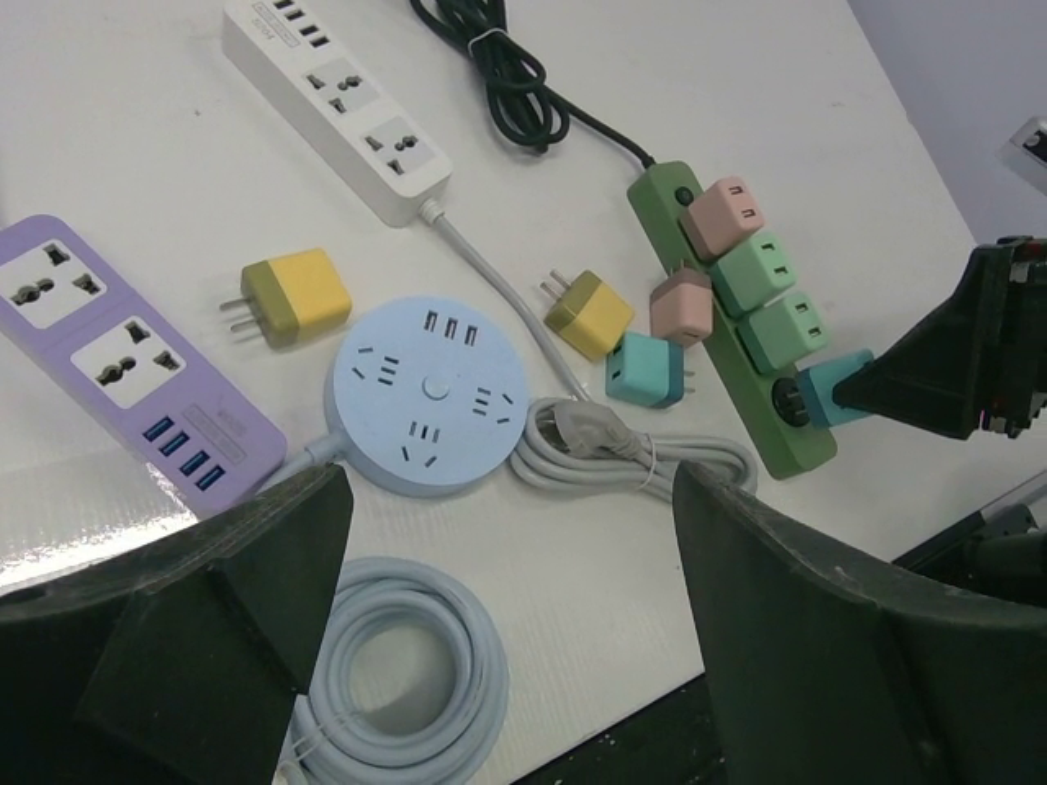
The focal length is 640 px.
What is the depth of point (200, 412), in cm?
28.9
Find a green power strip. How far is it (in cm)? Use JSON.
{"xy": [790, 450], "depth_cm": 43.4}
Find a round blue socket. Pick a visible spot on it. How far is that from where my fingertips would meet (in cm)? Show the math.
Where the fingertips would meet: pixel (510, 468), depth ≈ 15.0 cm
Round blue socket: pixel (427, 401), depth ≈ 33.8 cm
Ahead = object depth − fingertip depth = 33.8 − 15.0 = 18.8 cm
Right of the fingertips ≈ -5.0 cm
Down from the fingertips ≈ -1.5 cm
Straight-line distance = √(ahead² + right² + down²) = √(18.8² + (-5.0)² + (-1.5)²) = 19.5 cm
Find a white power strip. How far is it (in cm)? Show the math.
Position in the image: (278, 41)
Edges: (298, 132), (363, 70)
Size in pixels = √((363 − 298)² + (132 − 70)²) = 90 px
Physical size ≈ 5.5 cm
Depth = focal length × physical size ÷ size in pixels = 640 × 5.5 ÷ 90 = 39.1 cm
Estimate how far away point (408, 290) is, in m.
0.387
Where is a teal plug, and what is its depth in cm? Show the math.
Position in the image: (645, 367)
Edges: (608, 362), (683, 380)
Size in pixels = √((683 − 608)² + (380 − 362)²) = 77 px
Physical size ≈ 5.0 cm
Depth = focal length × physical size ÷ size in pixels = 640 × 5.0 ÷ 77 = 41.6 cm
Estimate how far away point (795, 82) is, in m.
0.641
